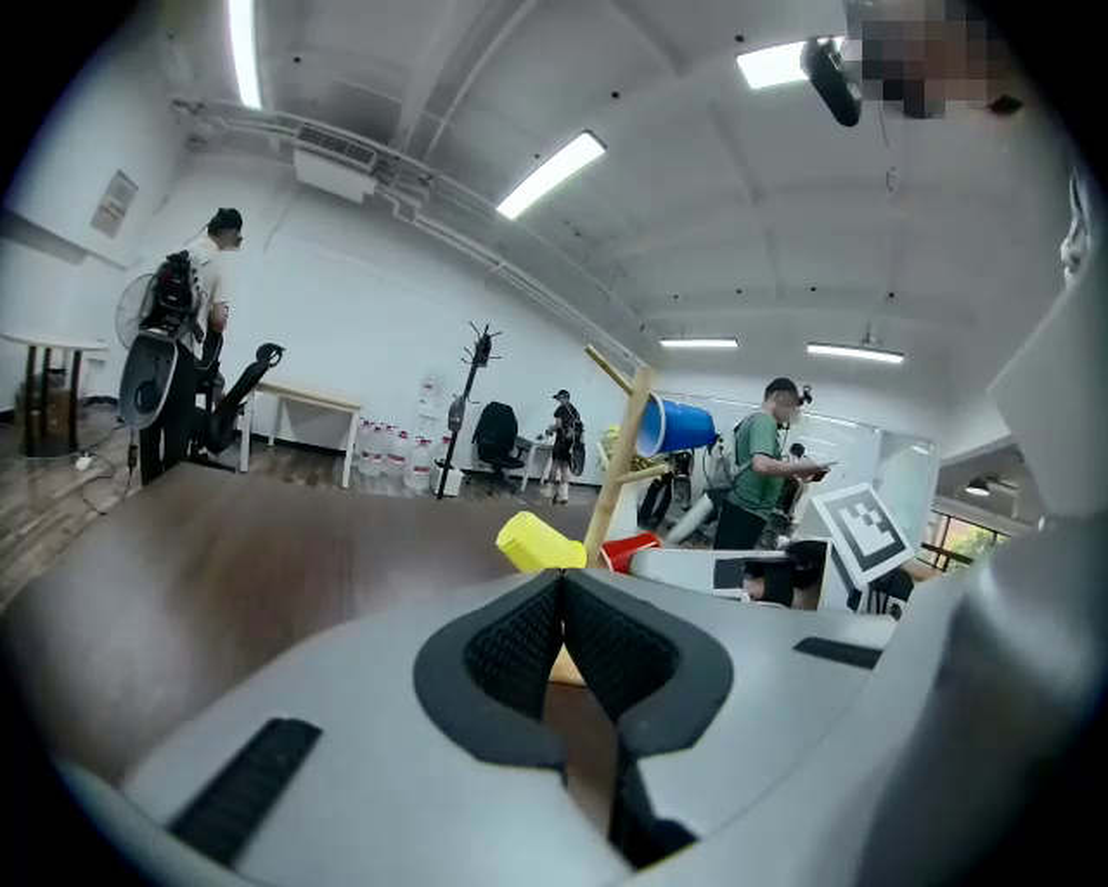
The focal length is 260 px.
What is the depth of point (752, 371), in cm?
374.6
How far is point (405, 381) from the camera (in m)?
2.75
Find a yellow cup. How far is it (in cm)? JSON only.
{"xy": [525, 550], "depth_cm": 24.1}
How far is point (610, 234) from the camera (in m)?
2.89
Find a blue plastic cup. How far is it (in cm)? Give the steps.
Position in the image: (670, 427)
Opposite edges: (671, 452), (685, 403)
Apparent span = sqrt((685 - 671)^2 + (452 - 403)^2) = 51 px
True span: about 5.2 cm
Depth = focal length * true span / apparent span = 260 * 5.2 / 51 = 26.5 cm
